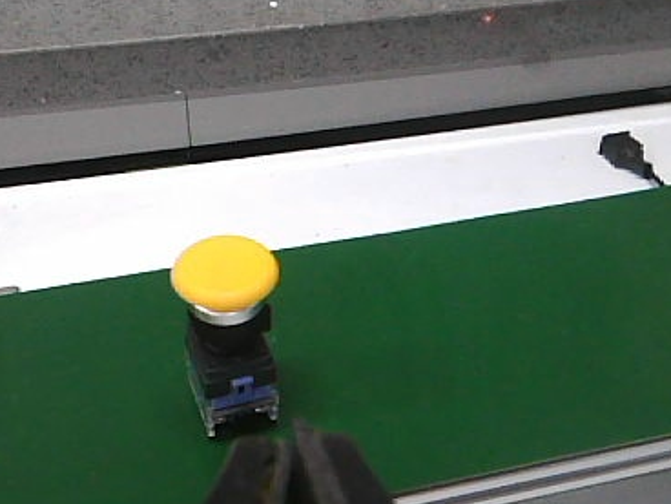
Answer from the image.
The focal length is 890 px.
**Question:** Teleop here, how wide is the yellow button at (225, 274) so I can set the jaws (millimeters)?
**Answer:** 37 millimeters

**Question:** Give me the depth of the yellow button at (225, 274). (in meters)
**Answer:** 0.312 meters

